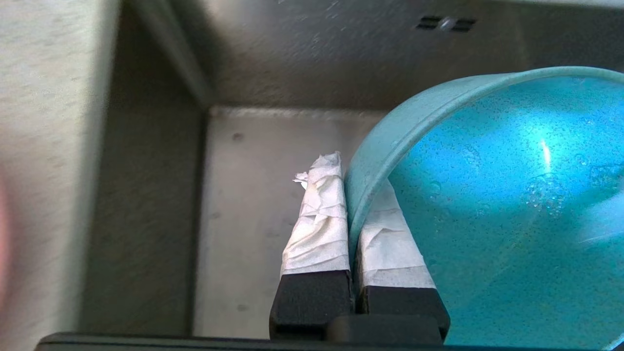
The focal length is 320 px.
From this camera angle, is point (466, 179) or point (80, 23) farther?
point (80, 23)

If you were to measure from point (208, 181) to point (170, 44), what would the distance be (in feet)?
0.570

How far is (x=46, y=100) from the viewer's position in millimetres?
179

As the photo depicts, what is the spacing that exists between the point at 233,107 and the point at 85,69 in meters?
0.231

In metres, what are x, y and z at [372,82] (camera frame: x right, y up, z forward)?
(0.068, 0.110, 0.357)

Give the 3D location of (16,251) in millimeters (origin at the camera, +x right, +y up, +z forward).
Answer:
(-153, -37, 161)

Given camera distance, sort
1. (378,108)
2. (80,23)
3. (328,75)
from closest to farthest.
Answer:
(80,23), (328,75), (378,108)

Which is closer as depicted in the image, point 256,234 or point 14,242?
point 14,242

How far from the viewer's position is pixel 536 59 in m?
0.314

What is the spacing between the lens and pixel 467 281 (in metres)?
0.147

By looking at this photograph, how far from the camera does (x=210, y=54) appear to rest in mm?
305

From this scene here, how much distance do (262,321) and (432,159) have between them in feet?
1.007

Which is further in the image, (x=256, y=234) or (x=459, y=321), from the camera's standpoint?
(x=256, y=234)

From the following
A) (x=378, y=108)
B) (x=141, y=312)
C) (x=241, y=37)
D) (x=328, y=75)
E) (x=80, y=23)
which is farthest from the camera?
(x=378, y=108)

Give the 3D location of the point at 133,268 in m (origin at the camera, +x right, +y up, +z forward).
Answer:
(-0.129, -0.064, 0.225)

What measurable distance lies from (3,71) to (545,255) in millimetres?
297

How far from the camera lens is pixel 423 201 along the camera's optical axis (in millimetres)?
149

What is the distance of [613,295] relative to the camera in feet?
0.364

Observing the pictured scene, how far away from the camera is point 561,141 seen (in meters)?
0.125

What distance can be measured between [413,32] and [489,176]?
7.44 inches

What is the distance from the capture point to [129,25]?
0.219m

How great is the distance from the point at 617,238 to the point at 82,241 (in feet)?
0.817

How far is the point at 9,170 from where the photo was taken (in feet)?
0.553
